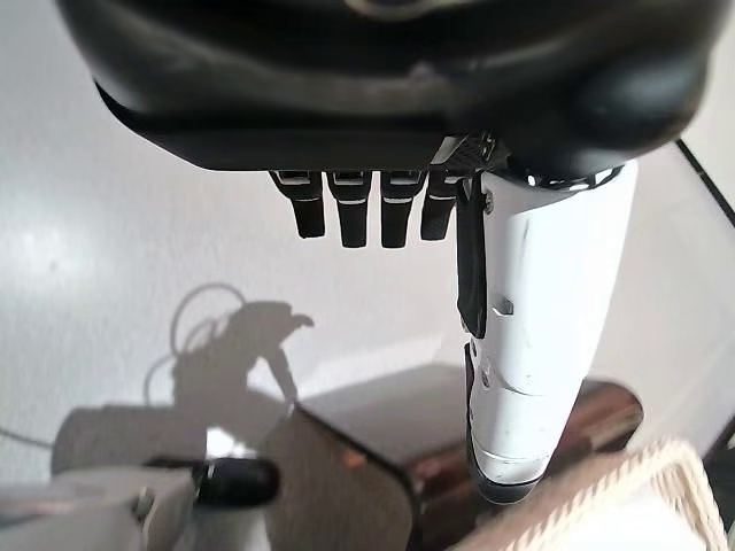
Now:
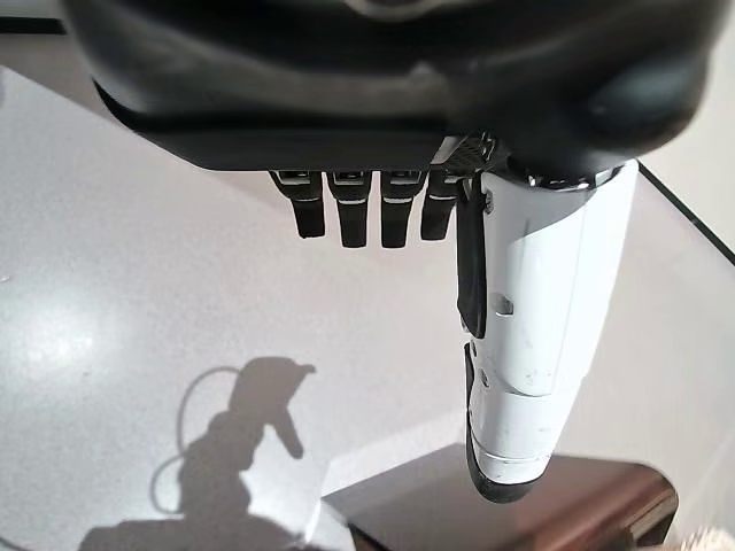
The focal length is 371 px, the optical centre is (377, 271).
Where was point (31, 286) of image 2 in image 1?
out of view
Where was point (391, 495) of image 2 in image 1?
[365, 404]
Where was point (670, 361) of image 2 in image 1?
[652, 304]
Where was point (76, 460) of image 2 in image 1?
[45, 350]
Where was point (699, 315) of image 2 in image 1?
[689, 263]
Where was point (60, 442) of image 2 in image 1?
[28, 331]
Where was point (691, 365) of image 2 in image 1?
[672, 310]
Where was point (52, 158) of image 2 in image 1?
out of view
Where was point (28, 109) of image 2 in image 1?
out of view
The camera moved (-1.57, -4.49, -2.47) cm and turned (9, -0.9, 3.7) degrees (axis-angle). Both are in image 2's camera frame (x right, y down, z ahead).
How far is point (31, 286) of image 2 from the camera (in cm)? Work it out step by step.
Same point in image 1: out of view, so can't triangulate
Depth by eye ≈ 55.5 cm
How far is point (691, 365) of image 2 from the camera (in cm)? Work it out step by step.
Same point in image 1: (672, 310)
Lens distortion: small
Corrected for the turn = (672, 310) rotated by (-9, 0.9, -3.7) degrees = (693, 351)
Disparity in y = 351 - 365 = -14 px
Pixels from centre = 351 - 271 = 80 px
Depth = (focal length * move down - pixels from centre * move ahead) / disparity = (371 * (-4.49) - 80 * (-2.47)) / (-14) = (-1665.79 - (-197.6)) / (-14) = -1468.19 / (-14) = 104.9 cm
